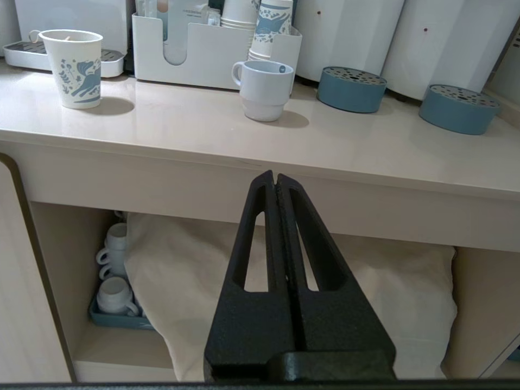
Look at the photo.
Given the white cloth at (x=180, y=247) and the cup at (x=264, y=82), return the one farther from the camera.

Looks like the white cloth.

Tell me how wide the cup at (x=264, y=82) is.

Approximately 74 millimetres.

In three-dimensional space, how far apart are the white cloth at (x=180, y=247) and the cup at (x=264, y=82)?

Approximately 389 millimetres.

